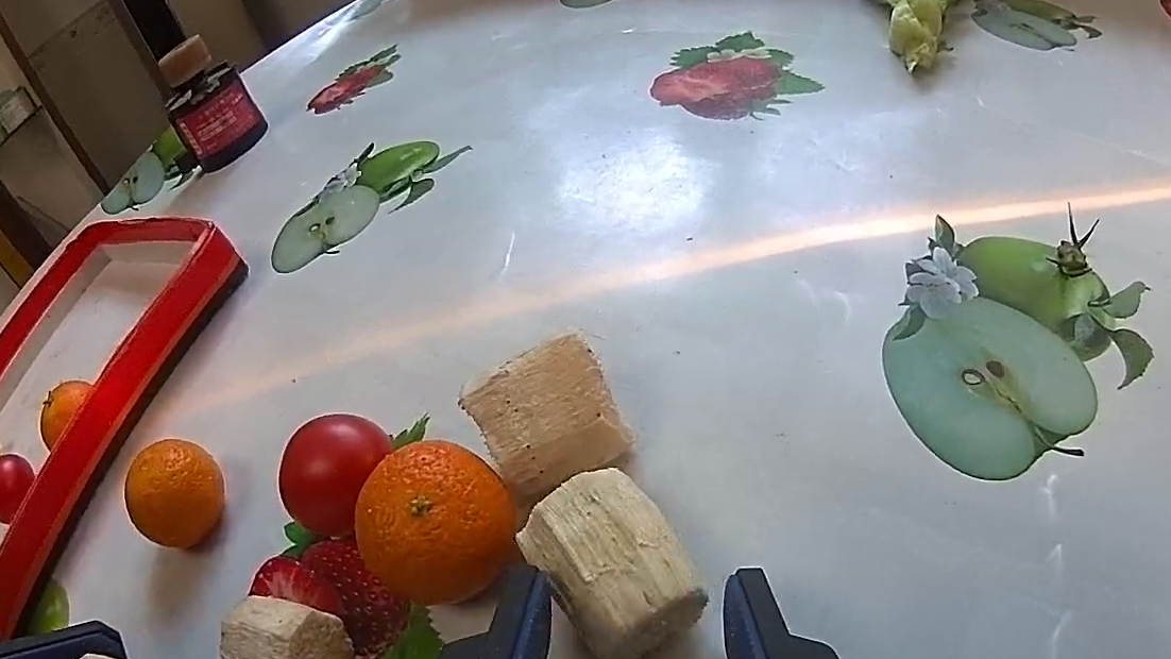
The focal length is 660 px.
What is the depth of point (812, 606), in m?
0.131
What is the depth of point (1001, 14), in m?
0.273
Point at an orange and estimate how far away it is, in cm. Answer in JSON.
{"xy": [431, 522], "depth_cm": 12.7}
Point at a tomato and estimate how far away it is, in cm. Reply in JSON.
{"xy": [332, 455], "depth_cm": 14.8}
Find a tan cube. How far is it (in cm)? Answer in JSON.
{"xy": [549, 421], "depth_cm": 14.2}
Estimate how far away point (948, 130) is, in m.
0.214
